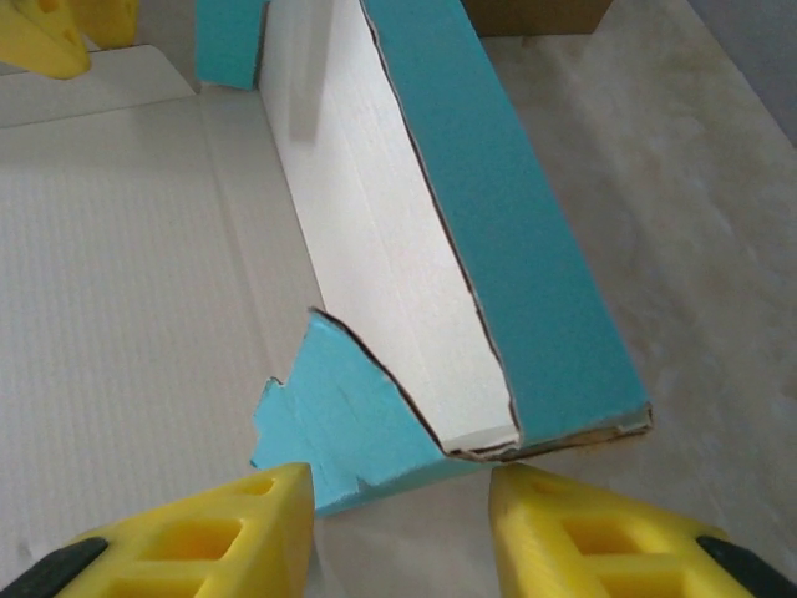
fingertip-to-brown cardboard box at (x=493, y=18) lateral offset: right: 2 inches
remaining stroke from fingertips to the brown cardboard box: 9 inches
